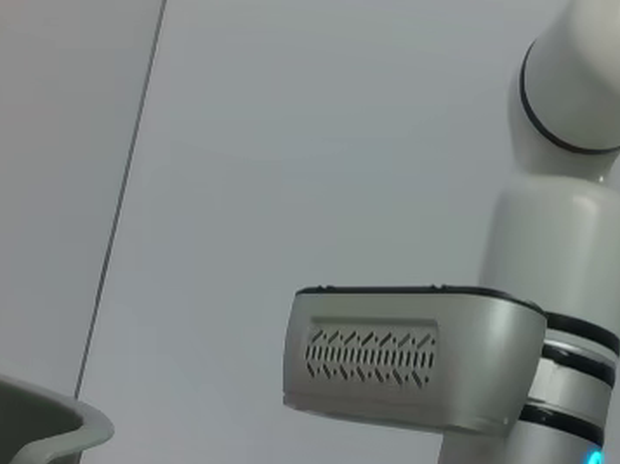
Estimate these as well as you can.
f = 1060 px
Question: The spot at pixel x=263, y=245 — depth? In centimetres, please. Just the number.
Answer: 87.3

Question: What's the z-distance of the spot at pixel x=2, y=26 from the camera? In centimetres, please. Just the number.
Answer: 66.8

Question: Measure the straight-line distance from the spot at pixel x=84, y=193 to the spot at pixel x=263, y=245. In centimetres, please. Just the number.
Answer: 15.2

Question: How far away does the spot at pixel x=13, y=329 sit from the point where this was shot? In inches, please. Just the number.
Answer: 30.1

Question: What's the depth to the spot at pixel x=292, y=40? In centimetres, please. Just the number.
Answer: 86.3

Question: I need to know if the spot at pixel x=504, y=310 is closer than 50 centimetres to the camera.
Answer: yes

